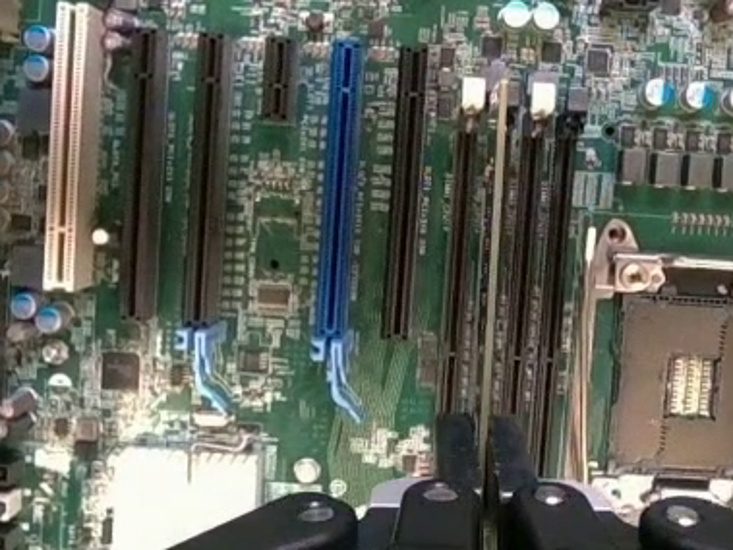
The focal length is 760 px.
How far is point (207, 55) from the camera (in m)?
0.225
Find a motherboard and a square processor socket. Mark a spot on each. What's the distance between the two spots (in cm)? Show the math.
Motherboard: at (337, 179), depth ≈ 22.9 cm
Square processor socket: at (695, 357), depth ≈ 24.2 cm
Gap in the image plane ≈ 12.6 cm
Depth gap = 24.2 − 22.9 = 1.3 cm
Straight-line distance = √(gap in the image plane² + depth gap²) = √(12.6² + 1.3²) = 12.7 cm
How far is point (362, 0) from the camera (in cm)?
23.5
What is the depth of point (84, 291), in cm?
23.9
